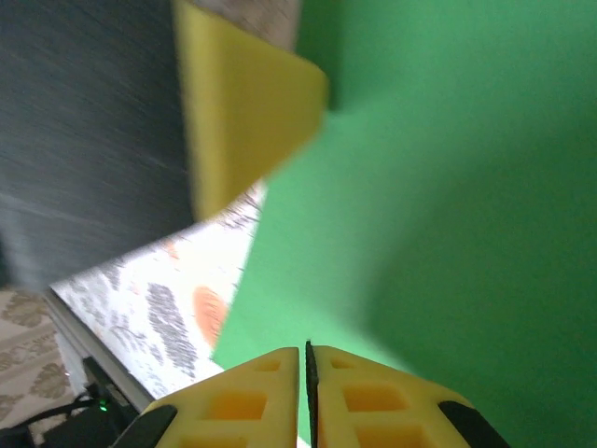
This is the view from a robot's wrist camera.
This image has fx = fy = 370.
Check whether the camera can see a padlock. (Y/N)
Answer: N
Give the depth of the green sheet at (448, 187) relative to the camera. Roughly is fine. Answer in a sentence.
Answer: Along the camera's viewing axis, the green sheet at (448, 187) is 8 cm out.
